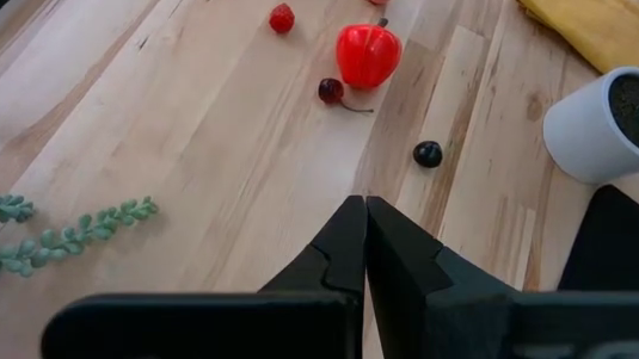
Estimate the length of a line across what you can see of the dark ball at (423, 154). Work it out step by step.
Actual size: about 2.6 cm
Edge pixels: (412, 154), (442, 154)
Size in pixels = 442 - 412 = 30 px
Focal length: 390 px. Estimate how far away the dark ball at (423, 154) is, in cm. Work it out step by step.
Depth = focal length * actual size / size in pixels = 390 * 2.6 / 30 = 33.8 cm
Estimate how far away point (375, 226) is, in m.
0.09
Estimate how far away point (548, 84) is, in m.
0.42
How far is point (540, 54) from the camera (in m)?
0.44
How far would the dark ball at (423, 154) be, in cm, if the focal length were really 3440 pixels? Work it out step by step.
Depth = focal length * actual size / size in pixels = 3440 * 2.6 / 30 = 298.1 cm
